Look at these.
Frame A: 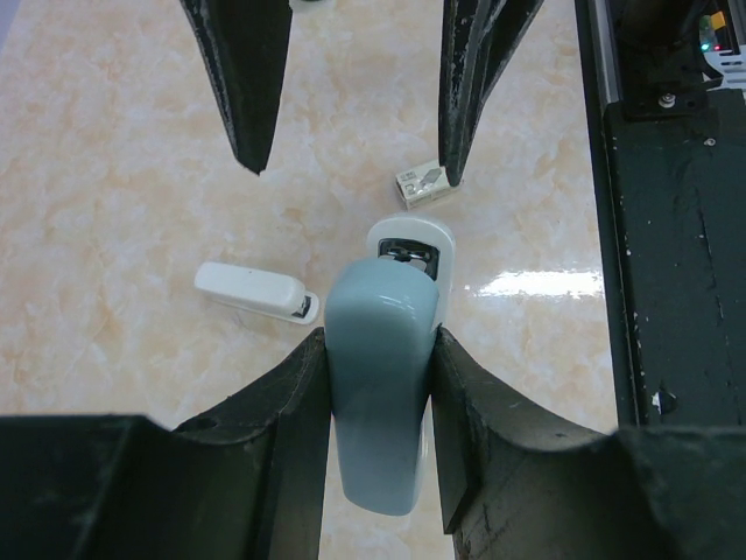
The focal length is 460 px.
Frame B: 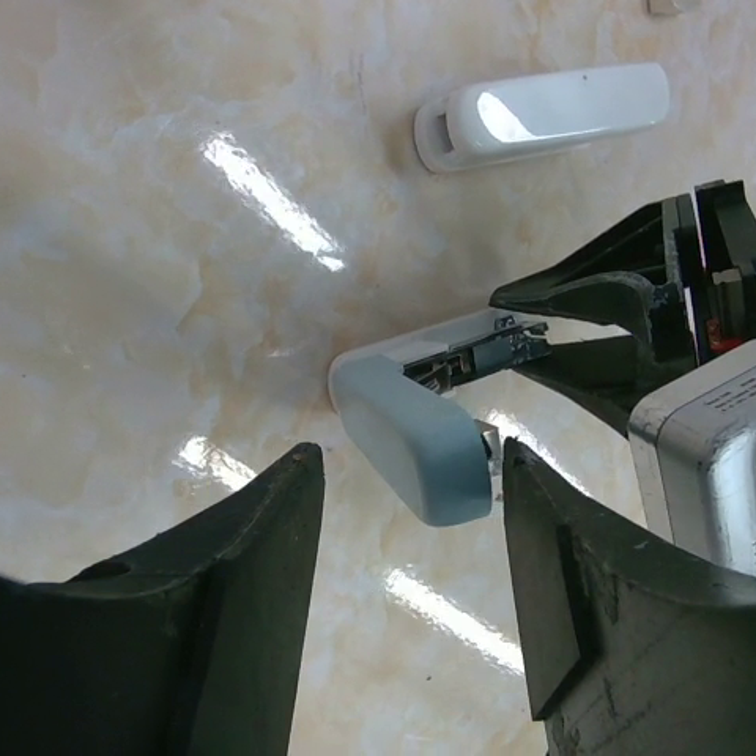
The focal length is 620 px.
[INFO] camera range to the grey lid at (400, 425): 16.0 centimeters.
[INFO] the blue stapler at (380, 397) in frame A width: 2.6 centimeters.
